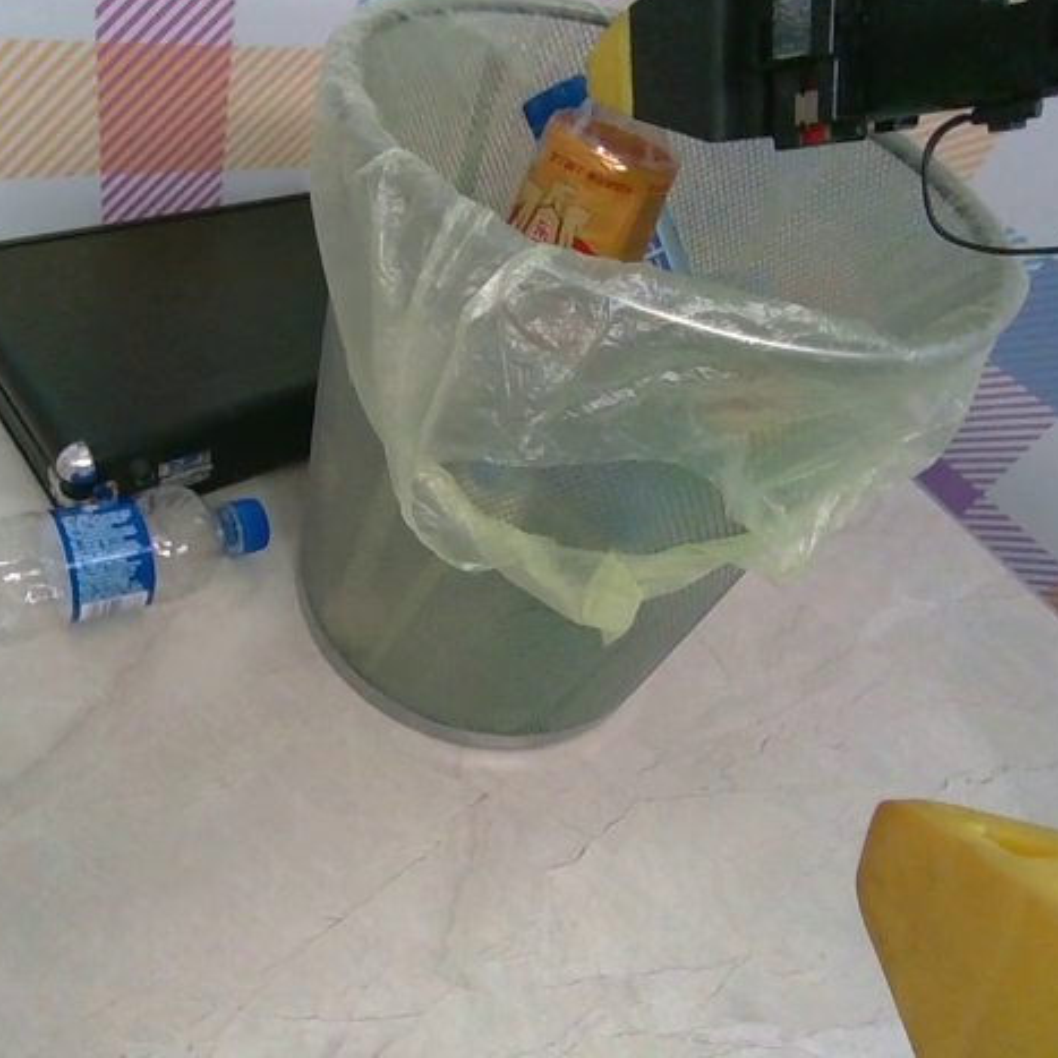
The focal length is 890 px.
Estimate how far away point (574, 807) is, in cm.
45.0
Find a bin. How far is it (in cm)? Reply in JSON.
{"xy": [562, 440], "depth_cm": 26.1}
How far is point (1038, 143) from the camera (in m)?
0.662
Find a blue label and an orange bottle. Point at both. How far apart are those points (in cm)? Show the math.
Blue label: at (105, 538), depth ≈ 42.9 cm
Orange bottle: at (603, 175), depth ≈ 33.3 cm
Gap across the image ≈ 25.9 cm
Depth gap = 42.9 - 33.3 = 9.6 cm
Straight-line distance = √(gap across the image² + depth gap²) = √(25.9² + 9.6²) = 27.6 cm
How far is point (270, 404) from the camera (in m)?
0.511
